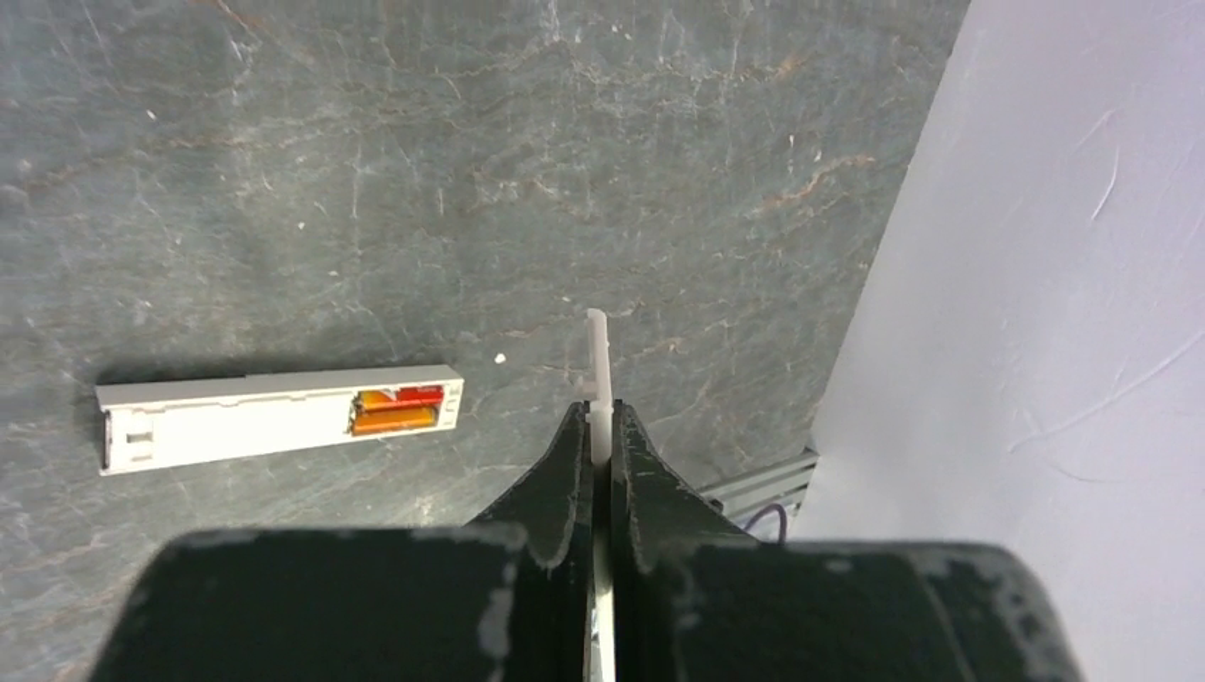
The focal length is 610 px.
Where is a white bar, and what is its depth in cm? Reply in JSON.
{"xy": [178, 422], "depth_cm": 23.6}
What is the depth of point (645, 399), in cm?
48.0
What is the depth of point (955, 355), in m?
0.648
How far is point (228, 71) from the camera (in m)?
0.224
